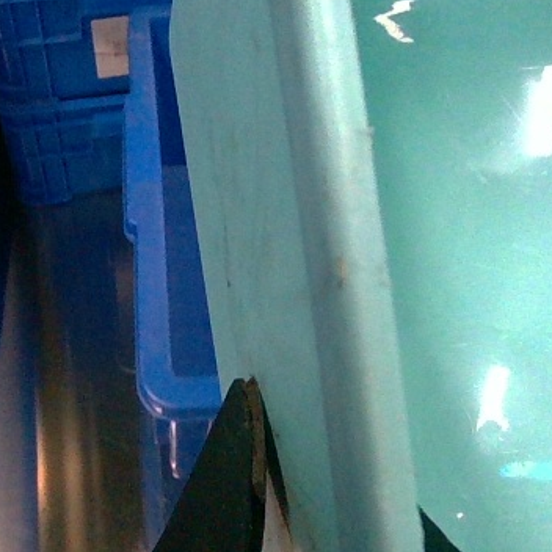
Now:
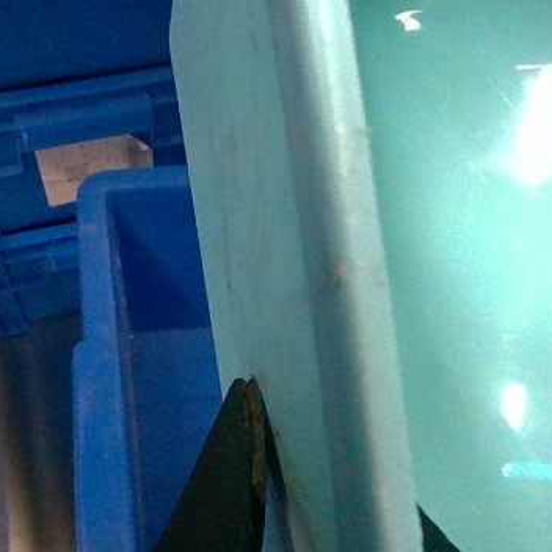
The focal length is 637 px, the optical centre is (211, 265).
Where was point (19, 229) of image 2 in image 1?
[73, 96]
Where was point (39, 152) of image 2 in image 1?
[94, 23]
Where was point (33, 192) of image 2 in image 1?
[87, 61]
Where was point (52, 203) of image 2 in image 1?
[100, 75]
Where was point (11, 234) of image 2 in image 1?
[66, 100]
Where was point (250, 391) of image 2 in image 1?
on the gripper
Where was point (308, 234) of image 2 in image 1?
on the gripper
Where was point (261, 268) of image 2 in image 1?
moved
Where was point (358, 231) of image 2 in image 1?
on the gripper
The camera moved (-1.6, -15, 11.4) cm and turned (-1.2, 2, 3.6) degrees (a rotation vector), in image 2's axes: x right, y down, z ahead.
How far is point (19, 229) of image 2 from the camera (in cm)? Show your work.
Same point in image 1: (73, 96)
Lens distortion: small
With the camera's turn undone = (73, 96) rotated by (1.2, -2, -3.6) degrees = (38, 90)
Disparity in y = 90 − 229 = -139 px
Pixels from centre = 90 − 265 = -175 px
Depth = (focal length × move down − pixels from centre × move ahead) ÷ disparity = (637 × (-15) − (-175) × 11.4) ÷ (-139) = (-9555 − (-1995)) ÷ (-139) = -7560 ÷ (-139) = 54.4 cm
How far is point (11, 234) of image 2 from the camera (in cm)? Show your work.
Same point in image 1: (66, 100)
Lens distortion: small
With the camera's turn undone = (66, 100) rotated by (1.2, -2, -3.6) degrees = (31, 94)
Disparity in y = 94 − 234 = -140 px
Pixels from centre = 94 − 265 = -171 px
Depth = (focal length × move down − pixels from centre × move ahead) ÷ disparity = (637 × (-15) − (-171) × 11.4) ÷ (-140) = (-9555 − (-1949.4)) ÷ (-140) = -7605.6 ÷ (-140) = 54.3 cm
